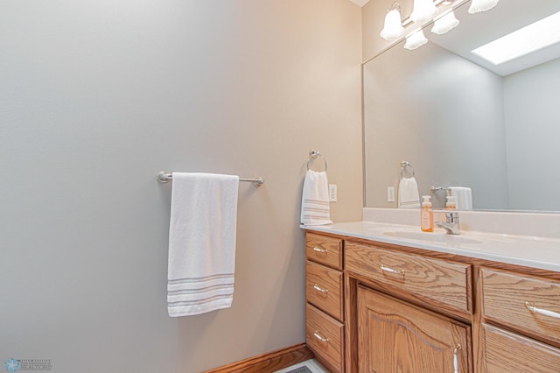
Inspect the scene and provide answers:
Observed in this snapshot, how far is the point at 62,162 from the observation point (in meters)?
0.94

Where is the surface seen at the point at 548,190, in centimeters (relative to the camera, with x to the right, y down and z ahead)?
(110, 2, 96)

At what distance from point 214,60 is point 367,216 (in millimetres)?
1383

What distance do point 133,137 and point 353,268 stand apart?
1.16m

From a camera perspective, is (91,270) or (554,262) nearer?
(554,262)

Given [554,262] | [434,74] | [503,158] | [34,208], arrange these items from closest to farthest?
1. [554,262]
2. [34,208]
3. [503,158]
4. [434,74]

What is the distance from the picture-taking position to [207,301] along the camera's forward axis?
107 centimetres

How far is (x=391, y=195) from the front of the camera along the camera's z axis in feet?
5.13

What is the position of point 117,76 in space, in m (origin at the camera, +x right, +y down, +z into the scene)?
(-0.72, -0.49, 1.04)

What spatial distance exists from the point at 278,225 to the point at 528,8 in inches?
60.6

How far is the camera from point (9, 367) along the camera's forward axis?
0.85 meters

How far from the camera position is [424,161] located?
4.61ft

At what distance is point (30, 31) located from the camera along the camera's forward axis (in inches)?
36.0

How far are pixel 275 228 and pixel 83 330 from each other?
938mm

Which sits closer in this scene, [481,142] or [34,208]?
[34,208]

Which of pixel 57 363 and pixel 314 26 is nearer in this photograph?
pixel 57 363

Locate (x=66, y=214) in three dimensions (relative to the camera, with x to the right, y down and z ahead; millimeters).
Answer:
(-861, 114, 936)

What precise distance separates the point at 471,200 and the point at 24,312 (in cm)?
199

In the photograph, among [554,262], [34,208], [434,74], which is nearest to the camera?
[554,262]

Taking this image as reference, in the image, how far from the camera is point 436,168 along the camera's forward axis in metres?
1.33

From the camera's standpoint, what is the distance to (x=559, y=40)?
0.94 metres

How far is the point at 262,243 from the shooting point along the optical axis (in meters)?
1.31

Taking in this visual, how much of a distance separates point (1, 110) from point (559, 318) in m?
1.79
